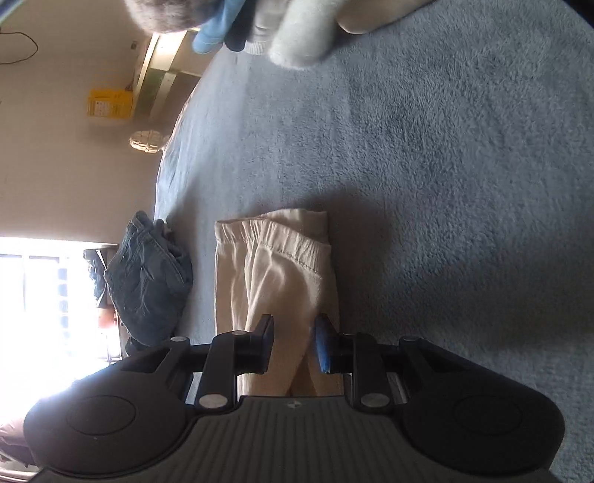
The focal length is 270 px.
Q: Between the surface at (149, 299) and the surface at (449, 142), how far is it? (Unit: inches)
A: 18.2 inches
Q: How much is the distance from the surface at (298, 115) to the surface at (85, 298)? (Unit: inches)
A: 87.6 inches
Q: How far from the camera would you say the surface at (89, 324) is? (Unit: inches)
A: 65.5 inches
